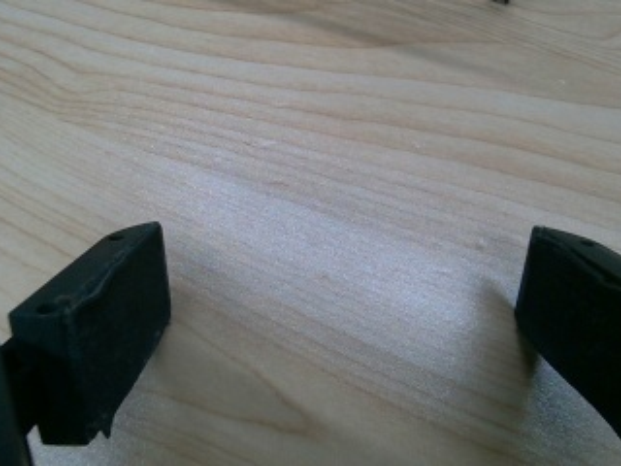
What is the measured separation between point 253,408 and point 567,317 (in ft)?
0.211

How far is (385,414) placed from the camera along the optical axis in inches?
3.58

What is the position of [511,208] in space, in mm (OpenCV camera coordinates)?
(54, -7, 114)

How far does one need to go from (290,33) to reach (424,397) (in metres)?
0.120

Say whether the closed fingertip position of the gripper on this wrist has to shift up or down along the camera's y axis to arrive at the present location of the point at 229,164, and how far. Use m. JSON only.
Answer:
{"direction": "up", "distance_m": 0.026}

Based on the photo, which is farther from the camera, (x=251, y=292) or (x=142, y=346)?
(x=251, y=292)

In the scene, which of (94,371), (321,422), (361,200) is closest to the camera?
(94,371)

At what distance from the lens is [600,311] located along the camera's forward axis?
6.7cm

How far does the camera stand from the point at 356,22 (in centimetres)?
14.6

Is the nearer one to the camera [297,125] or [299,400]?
[299,400]

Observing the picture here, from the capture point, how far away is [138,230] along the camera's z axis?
3.16 inches

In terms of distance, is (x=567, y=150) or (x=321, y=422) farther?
(x=567, y=150)

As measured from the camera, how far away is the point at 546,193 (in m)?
0.116

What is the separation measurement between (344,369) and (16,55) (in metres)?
0.145

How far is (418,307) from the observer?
0.333ft

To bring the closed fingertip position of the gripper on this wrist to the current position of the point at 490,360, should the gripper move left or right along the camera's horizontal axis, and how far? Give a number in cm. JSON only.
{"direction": "right", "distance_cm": 3.3}

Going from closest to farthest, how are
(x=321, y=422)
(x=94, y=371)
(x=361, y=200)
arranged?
(x=94, y=371) → (x=321, y=422) → (x=361, y=200)

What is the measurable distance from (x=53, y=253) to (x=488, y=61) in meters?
0.142

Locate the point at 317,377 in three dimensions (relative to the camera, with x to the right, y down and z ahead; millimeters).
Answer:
(2, 32, 94)

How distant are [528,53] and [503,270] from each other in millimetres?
81

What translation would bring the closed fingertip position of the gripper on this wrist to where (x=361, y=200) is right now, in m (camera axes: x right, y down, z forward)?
(0.006, -0.015, 0.002)

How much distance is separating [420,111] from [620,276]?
7.9cm

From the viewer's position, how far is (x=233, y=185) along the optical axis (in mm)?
116

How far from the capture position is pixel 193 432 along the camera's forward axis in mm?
89

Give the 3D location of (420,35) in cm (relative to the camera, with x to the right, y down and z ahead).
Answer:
(3.7, -6.7, 14.3)

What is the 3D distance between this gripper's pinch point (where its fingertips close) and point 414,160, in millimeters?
36

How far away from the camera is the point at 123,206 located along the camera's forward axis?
0.371 feet
